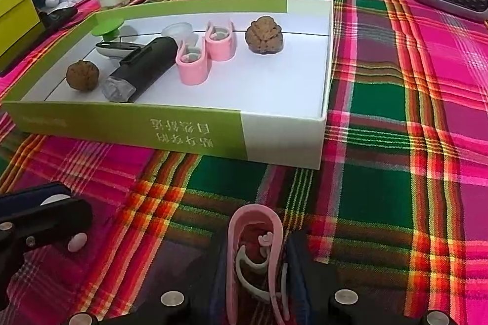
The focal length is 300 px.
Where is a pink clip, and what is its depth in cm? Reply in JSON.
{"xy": [219, 38], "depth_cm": 22.5}
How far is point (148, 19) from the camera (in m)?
0.257
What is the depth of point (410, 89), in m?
0.188
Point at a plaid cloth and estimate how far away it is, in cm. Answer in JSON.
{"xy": [461, 190], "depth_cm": 13.5}
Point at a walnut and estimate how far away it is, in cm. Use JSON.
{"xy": [263, 36], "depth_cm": 20.6}
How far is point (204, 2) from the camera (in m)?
0.234
